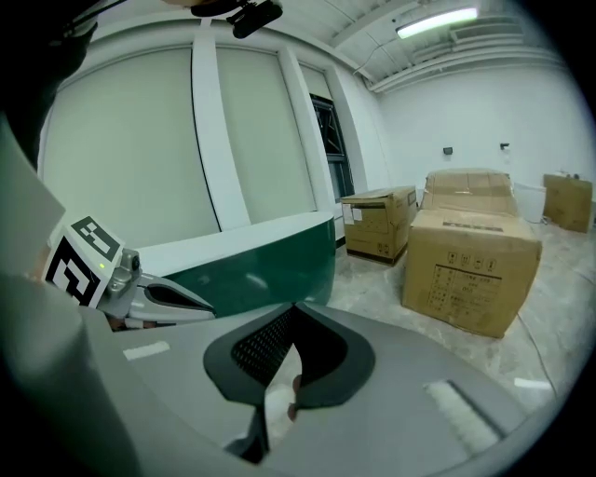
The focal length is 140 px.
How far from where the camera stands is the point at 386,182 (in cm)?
203.5

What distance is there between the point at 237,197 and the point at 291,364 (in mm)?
1003

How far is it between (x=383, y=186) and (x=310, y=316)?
247.9cm

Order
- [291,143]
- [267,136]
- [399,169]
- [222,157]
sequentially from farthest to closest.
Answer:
[399,169] → [291,143] → [267,136] → [222,157]

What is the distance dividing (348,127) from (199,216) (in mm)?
2070

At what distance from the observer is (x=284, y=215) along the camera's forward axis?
1.315m

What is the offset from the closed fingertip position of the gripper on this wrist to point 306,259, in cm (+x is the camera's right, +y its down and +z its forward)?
(5.0, 3.4, 42.0)

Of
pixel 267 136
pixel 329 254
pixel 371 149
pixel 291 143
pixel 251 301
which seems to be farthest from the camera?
pixel 371 149

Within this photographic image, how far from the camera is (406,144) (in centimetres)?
194.9

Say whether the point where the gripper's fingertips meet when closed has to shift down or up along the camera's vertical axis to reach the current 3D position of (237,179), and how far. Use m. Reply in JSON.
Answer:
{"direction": "up", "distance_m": 0.449}

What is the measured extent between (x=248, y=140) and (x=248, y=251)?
3.736 ft

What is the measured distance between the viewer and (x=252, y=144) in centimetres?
107.1

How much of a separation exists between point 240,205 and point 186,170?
0.511 meters

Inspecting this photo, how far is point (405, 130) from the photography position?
6.068 ft

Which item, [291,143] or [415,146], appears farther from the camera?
[415,146]

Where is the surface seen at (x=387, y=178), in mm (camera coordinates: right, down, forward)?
(1565, -979, 2048)

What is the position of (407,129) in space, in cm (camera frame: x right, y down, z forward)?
(205.7, -196.8, 180.9)

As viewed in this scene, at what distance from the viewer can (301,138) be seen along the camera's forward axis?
1299mm

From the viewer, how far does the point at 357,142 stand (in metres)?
1.589

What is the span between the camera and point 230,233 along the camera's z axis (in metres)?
0.879

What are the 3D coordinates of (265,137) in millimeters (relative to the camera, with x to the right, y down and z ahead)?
(-267, -900, 1123)

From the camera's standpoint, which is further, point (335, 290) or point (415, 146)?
point (415, 146)

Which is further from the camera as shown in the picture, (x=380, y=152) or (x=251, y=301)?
(x=380, y=152)

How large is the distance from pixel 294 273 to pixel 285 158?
1.163m

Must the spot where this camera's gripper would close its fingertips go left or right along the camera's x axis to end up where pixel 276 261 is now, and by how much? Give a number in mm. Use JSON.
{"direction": "left", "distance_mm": 51}

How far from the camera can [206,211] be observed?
963 millimetres

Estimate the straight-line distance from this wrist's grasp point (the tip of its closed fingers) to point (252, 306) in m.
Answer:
0.336
